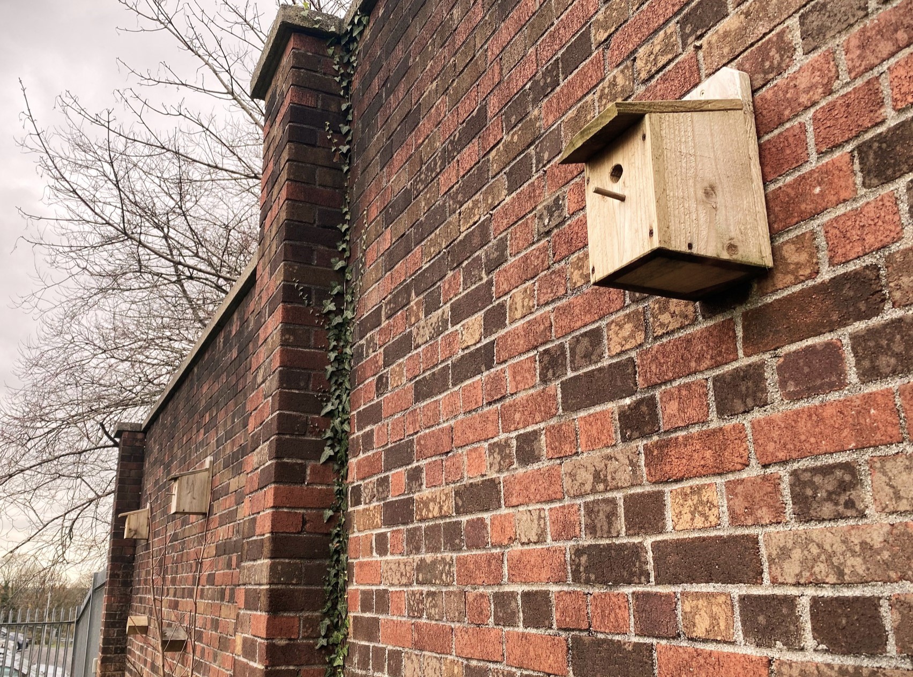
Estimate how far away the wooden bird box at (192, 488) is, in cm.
472.7
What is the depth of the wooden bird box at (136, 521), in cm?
719.5
